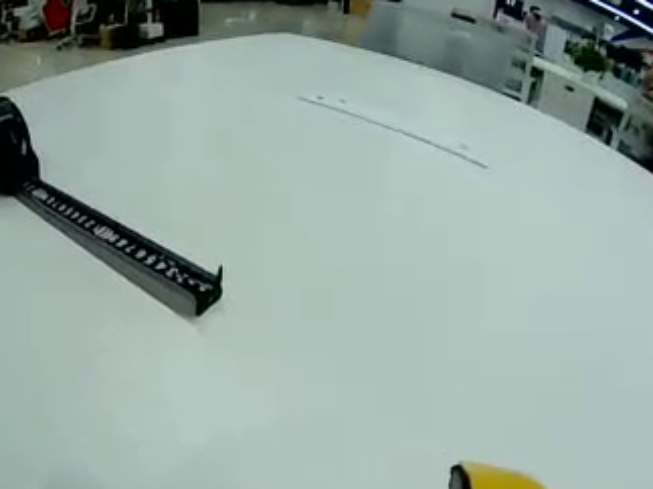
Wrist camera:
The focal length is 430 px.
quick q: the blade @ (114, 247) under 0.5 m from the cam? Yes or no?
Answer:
yes
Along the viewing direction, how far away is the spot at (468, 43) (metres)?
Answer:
1.129 m
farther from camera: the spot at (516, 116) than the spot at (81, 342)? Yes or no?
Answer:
yes
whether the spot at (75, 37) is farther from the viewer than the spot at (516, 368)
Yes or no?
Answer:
yes
